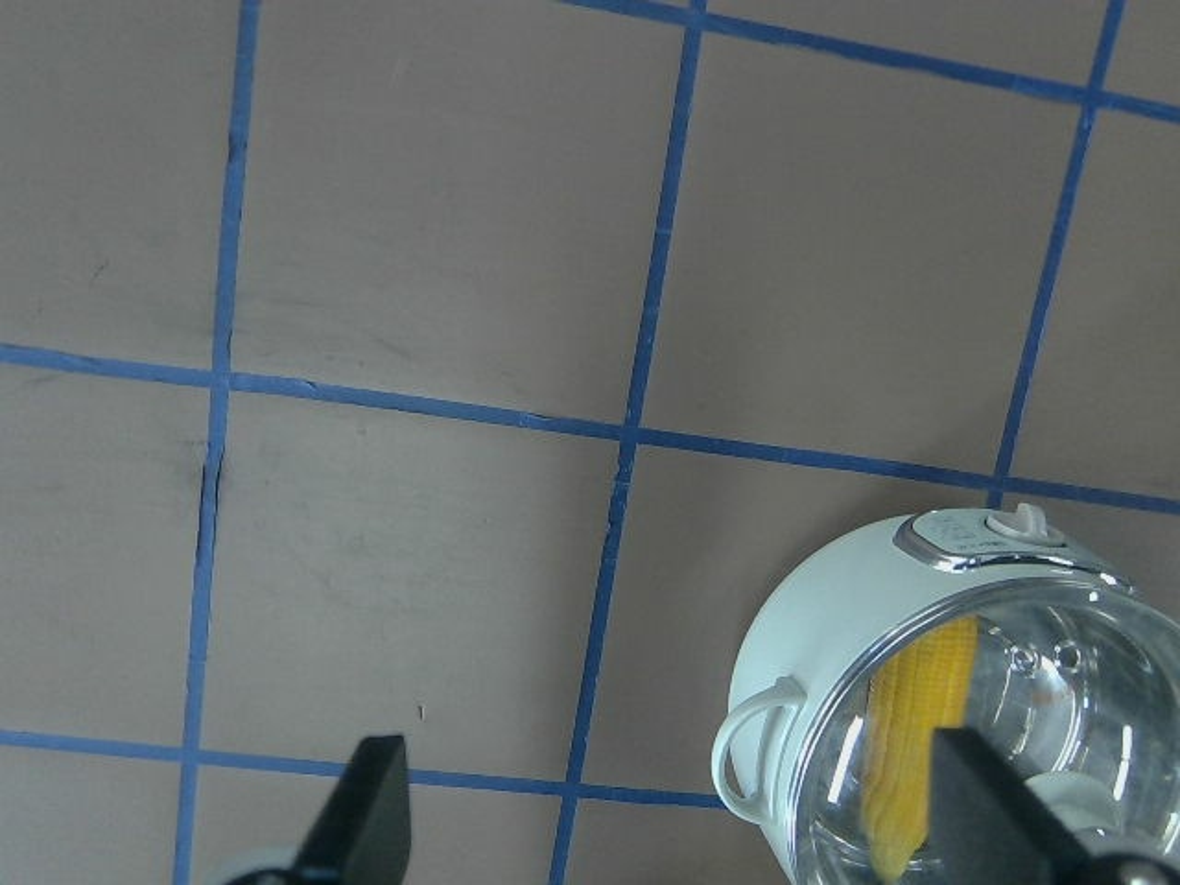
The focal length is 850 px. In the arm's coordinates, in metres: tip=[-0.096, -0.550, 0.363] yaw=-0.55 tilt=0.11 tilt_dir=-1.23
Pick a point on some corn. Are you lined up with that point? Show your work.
Corn: pixel (919, 686)
Going straight down, the gripper lands at: (566, 438)
Error right in the picture ≈ 0.186 m
Error up in the picture ≈ -0.128 m
Picture right, in the arm's axes = (cos(yaw), sin(yaw)) = (cos(-0.55), sin(-0.55)) = (0.853, -0.523)
Picture up, in the arm's axes = (-sin(yaw), cos(yaw)) = (0.523, 0.853)
Move = error right · picture right + error up · picture up = 0.186 · (0.853, -0.523) + (-0.128) · (0.523, 0.853) = (0.092, -0.206) m
New position = tip + move = (-0.096, -0.550) + (0.092, -0.206) = (-0.004, -0.756) m
Distance to move = √(0.092² + (-0.206)²) = 0.226 m
Lined up (within 0.02 m)? 0.226 ≥ 0.02, so no
